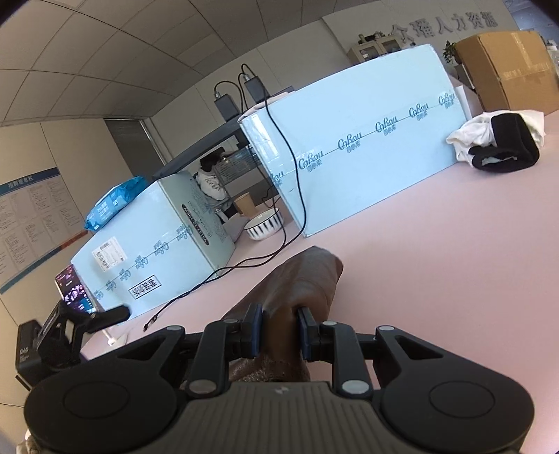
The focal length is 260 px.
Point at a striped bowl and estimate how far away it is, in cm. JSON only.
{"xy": [261, 227], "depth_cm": 66.1}
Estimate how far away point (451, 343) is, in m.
0.176
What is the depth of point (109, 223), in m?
0.575
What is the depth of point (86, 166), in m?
2.143
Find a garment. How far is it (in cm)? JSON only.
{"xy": [476, 131], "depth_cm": 36.0}
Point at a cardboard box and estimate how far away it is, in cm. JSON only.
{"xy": [166, 241], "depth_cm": 58.7}
